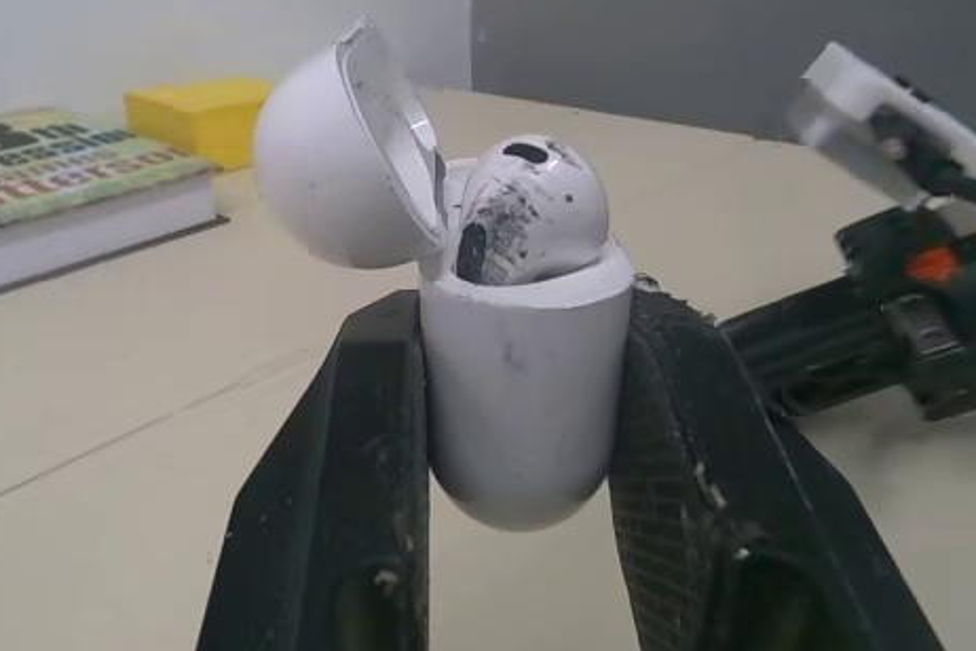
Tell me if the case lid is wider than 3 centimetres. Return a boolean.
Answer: False
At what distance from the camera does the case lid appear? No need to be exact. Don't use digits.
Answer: Seven centimetres
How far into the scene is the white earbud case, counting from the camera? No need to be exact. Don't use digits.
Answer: Seven centimetres
